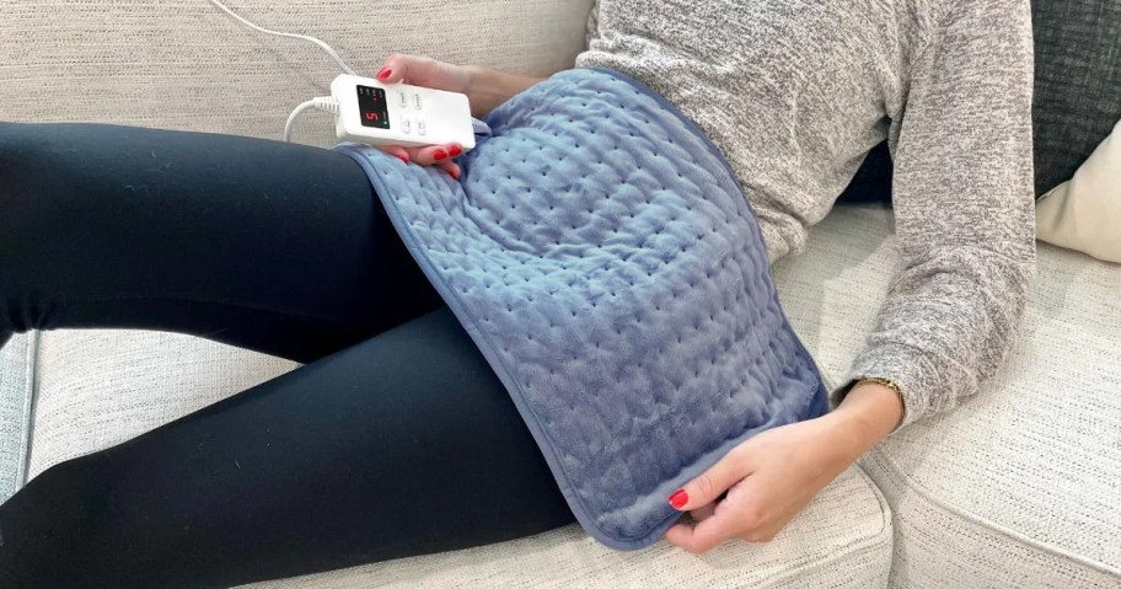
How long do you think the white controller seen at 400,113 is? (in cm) 13.0 cm.
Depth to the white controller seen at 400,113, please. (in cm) 109.2 cm.
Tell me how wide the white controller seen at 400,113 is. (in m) 0.055 m.
